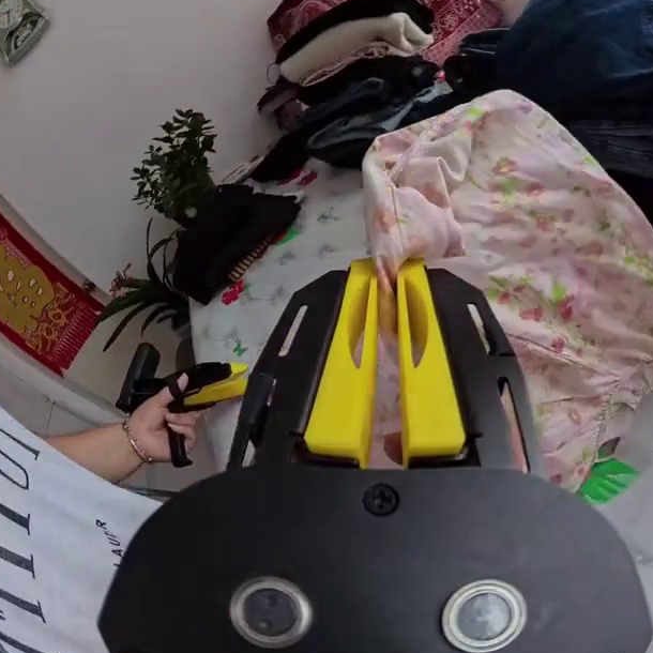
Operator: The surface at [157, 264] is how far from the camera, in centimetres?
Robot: Roughly 158.0 centimetres.
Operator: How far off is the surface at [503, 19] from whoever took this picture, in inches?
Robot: Looks like 32.3 inches.
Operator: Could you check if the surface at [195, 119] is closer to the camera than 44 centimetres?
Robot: No
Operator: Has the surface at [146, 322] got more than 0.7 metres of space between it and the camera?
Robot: Yes
